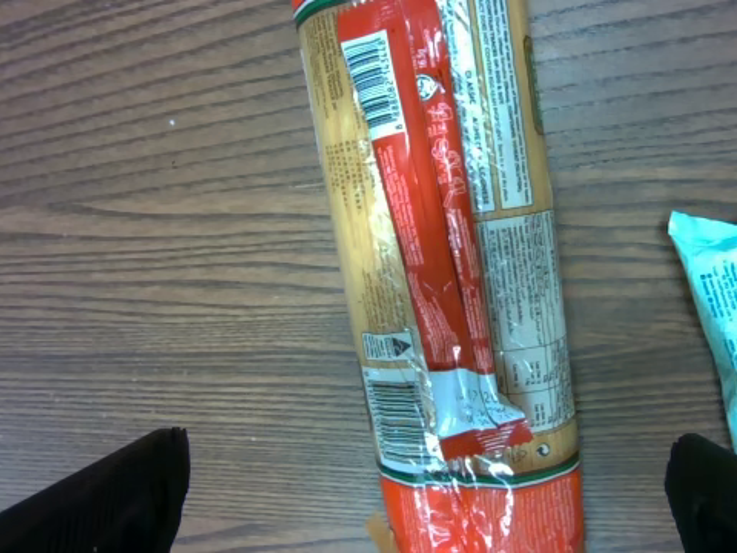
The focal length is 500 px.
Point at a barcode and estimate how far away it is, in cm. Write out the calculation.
Pixel: (366, 51)
Endpoints: (363, 38), (391, 133)
Size in the image = √((391 − 363)² + (133 − 38)²) = 99 px
Physical size ≈ 3.2 cm
Distance from the camera = focal length × physical size ÷ size in the image = 500 × 3.2 ÷ 99 = 16.2 cm
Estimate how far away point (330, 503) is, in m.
0.24
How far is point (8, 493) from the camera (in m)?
0.27
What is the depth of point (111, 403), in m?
0.25
